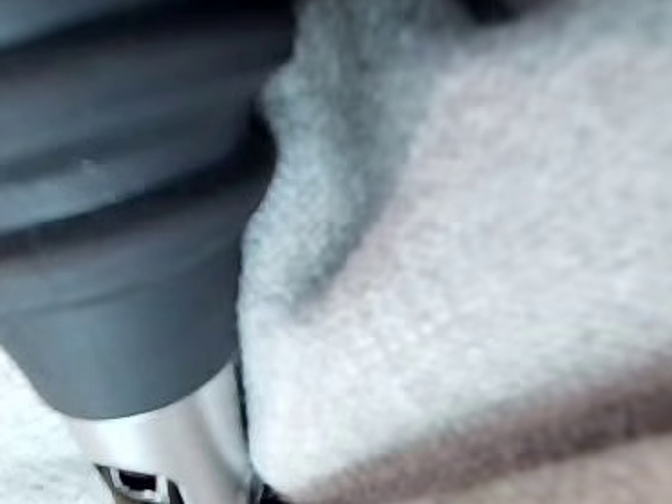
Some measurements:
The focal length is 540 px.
Operator: Let me know the depth of pixel (461, 354). No need to be exact.
Robot: The scene depth at pixel (461, 354) is 62 mm.
Operator: Taking depth into account, what's the distance between pixel (461, 354) and pixel (324, 55)? No need to be exact.
Robot: The direct distance between pixel (461, 354) and pixel (324, 55) works out to 39 mm.
Operator: Tell me how far into the scene pixel (338, 485) sits, measured from the camera. No need to be exact.
Robot: From the lens, pixel (338, 485) is about 69 mm away.
